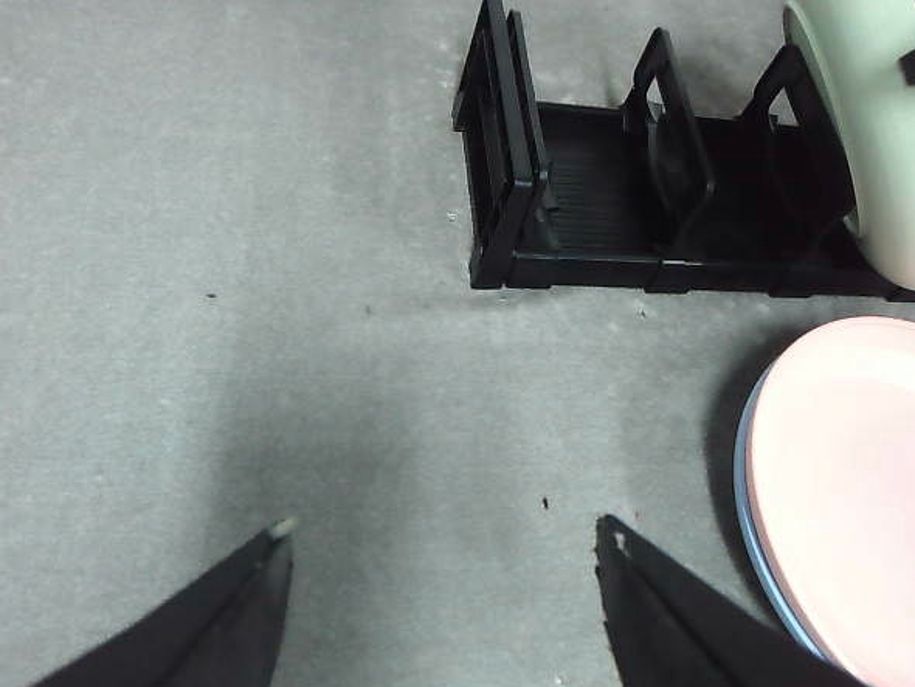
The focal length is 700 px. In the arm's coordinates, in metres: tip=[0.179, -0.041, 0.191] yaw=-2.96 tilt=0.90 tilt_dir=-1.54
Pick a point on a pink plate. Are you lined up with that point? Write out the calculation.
Pink plate: pixel (839, 441)
Going straight down, the gripper lands at: (369, 677)
Error right in the image ≈ 0.231 m
Error up in the image ≈ 0.113 m
Image right, in the arm's axes = (cos(yaw), sin(yaw)) = (cos(-2.96), sin(-2.96)) = (-0.984, -0.181)
Image up, in the arm's axes = (-sin(yaw), cos(yaw)) = (0.181, -0.984)
Move = error right * image right + error up * image up = 0.231 * (-0.984, -0.181) + 0.113 * (0.181, -0.984) = (-0.207, -0.153) m
New position = tip + move = (0.179, -0.041) + (-0.207, -0.153) = (-0.028, -0.194) m
Length of the move = sqrt((-0.207)^2 + (-0.153)^2) = 0.257 m
Lined up (within 0.02 m)? 0.257 >= 0.02, so no
